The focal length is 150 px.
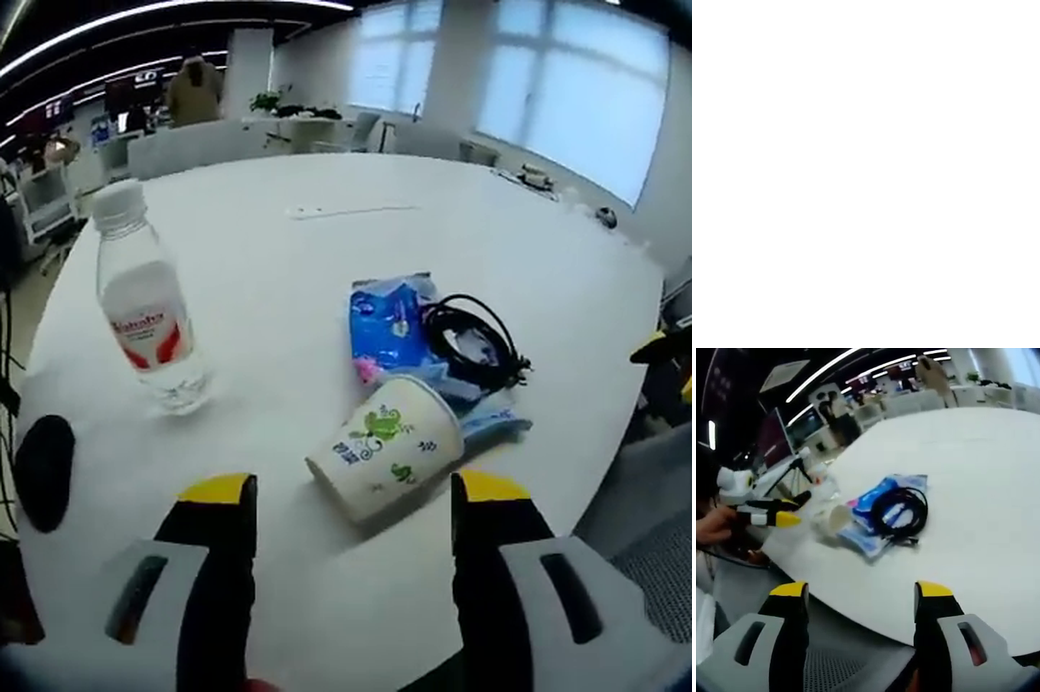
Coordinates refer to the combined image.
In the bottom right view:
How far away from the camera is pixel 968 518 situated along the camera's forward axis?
0.221 m

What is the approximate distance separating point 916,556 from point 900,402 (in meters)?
1.186

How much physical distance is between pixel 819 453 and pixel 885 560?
4540 mm

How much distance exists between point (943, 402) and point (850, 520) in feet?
3.632

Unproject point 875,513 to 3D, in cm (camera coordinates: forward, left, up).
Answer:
(28.4, -1.5, 1.1)

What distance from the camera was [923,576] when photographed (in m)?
0.197

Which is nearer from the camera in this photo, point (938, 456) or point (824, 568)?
point (824, 568)

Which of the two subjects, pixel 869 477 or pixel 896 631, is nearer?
pixel 896 631

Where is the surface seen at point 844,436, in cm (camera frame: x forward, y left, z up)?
(331.2, 54.0, 203.3)

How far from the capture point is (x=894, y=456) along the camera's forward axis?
0.482 meters

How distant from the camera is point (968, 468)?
0.971ft

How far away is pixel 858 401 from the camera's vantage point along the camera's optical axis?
2.330 meters

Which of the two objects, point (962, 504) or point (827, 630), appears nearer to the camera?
point (827, 630)

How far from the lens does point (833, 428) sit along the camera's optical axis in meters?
3.195

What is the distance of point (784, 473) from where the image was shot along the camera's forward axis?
485 mm

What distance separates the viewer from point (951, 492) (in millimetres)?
275

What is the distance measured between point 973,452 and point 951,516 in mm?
254

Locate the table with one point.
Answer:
(993, 477)
